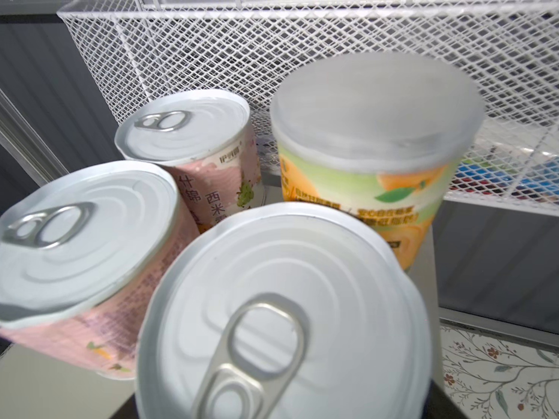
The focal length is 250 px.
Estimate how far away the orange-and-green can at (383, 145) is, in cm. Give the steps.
Actual span ≈ 6.9 cm
Edges: (276, 92), (450, 178)
Span in the image = √((450 - 276)² + (178 - 92)²) = 194 px
Distance from the camera = focal length · actual span / span in the image = 250 · 6.9 / 194 = 8.9 cm
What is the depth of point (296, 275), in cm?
7.4
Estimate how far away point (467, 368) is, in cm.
41.2
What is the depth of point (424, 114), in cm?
7.9
